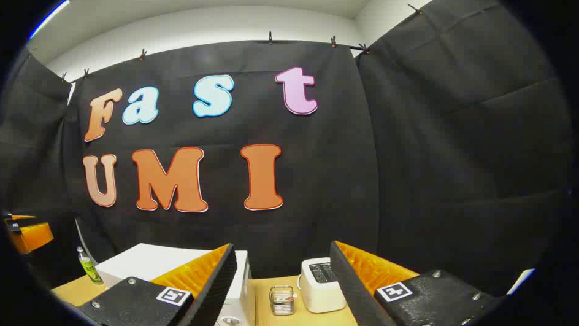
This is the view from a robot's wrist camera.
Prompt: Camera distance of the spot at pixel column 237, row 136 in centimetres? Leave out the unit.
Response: 76.9

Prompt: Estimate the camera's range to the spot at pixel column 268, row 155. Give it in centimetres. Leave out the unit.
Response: 78.3

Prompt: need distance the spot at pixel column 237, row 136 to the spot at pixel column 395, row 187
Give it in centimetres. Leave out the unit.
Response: 73.7

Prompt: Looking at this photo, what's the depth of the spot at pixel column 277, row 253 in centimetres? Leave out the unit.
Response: 74.9

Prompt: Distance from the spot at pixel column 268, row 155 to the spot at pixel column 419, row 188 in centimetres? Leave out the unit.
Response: 64.6

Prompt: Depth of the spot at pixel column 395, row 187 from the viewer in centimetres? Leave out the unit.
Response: 78.9

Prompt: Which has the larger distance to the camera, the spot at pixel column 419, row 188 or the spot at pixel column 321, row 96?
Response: spot at pixel column 321, row 96

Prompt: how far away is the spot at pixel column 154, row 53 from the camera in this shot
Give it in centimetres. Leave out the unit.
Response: 75.9

